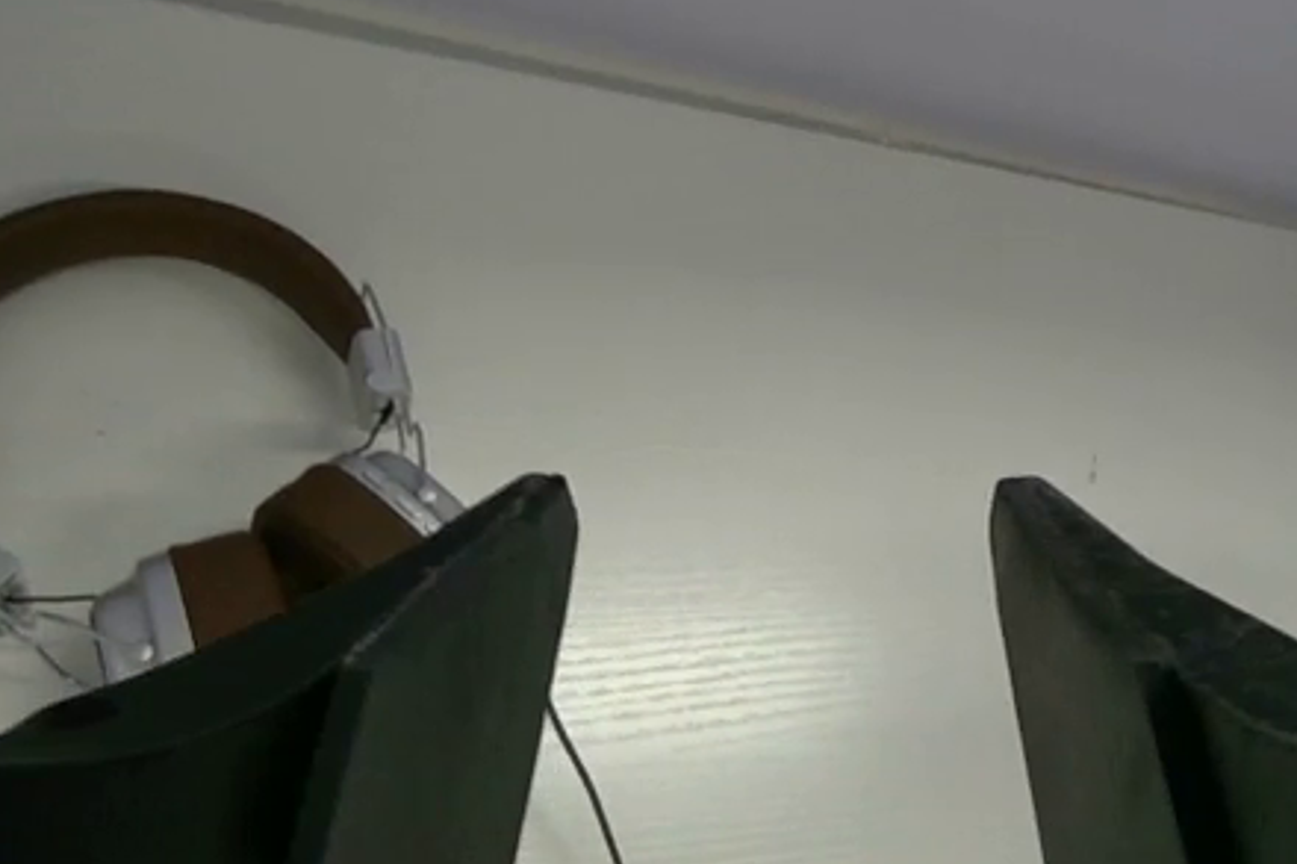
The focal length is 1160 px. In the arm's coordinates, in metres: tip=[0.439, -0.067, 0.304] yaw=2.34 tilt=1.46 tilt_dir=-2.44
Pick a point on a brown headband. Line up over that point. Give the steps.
Brown headband: pixel (10, 252)
Where the gripper would land: (361, 841)
Error right in the image ≈ -0.151 m
Error up in the image ≈ 0.171 m
Image right, in the arm's axes = (cos(yaw), sin(yaw)) = (cos(2.34), sin(2.34)) = (-0.696, 0.718)
Image up, in the arm's axes = (-sin(yaw), cos(yaw)) = (-0.718, -0.696)
Move = error right × image right + error up × image up = -0.151 × (-0.696, 0.718) + 0.171 × (-0.718, -0.696) = (-0.018, -0.227) m
New position = tip + move = (0.439, -0.067) + (-0.018, -0.227) = (0.421, -0.294) m
Length of the move = √((-0.018)² + (-0.227)²) = 0.228 m
Lined up before moving (within 0.02 m)? 0.228 ≥ 0.02, so no
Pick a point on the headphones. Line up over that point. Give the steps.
Headphones: pixel (358, 508)
Where the gripper would land: (361, 841)
Error right in the image ≈ -0.030 m
Error up in the image ≈ 0.082 m
Image right, in the arm's axes = (cos(yaw), sin(yaw)) = (cos(2.34), sin(2.34)) = (-0.696, 0.718)
Image up, in the arm's axes = (-sin(yaw), cos(yaw)) = (-0.718, -0.696)
Move = error right × image right + error up × image up = -0.030 × (-0.696, 0.718) + 0.082 × (-0.718, -0.696) = (-0.038, -0.079) m
New position = tip + move = (0.439, -0.067) + (-0.038, -0.079) = (0.401, -0.146) m
Length of the move = √((-0.038)² + (-0.079)²) = 0.088 m
Lined up before moving (within 0.02 m)? 0.088 ≥ 0.02, so no
